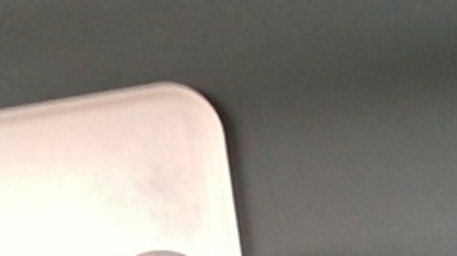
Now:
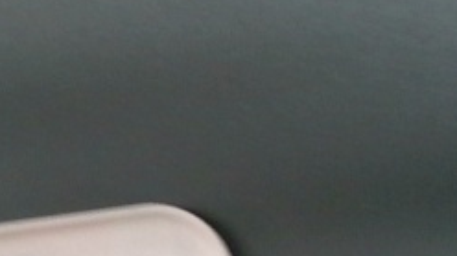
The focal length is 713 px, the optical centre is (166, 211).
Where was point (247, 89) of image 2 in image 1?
out of view
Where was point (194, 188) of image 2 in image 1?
[194, 72]
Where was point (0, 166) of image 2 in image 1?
[49, 59]
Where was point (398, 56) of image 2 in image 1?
out of view
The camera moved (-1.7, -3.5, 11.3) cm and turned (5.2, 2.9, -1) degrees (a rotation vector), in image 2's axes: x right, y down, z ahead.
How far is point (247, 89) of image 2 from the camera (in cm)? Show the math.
Same point in image 1: out of view, so can't triangulate
Depth: about 32.3 cm
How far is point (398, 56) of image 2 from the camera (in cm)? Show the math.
Same point in image 1: out of view, so can't triangulate
Depth: about 32.0 cm
